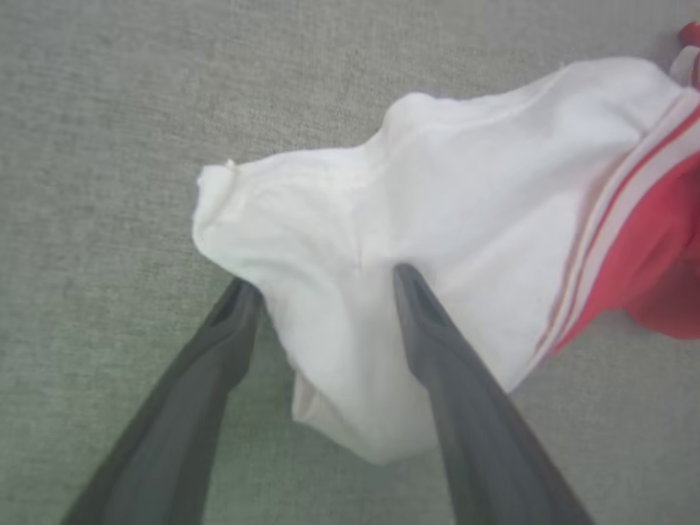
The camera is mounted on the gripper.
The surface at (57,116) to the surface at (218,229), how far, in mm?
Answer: approx. 65 millimetres
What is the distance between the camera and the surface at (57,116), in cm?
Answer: approx. 10.6 centimetres
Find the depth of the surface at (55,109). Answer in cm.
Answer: approx. 10.6 centimetres
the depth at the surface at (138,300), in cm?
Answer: approx. 10.6 centimetres
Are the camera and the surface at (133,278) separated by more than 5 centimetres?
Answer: yes
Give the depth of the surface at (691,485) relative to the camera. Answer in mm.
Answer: approx. 151 millimetres
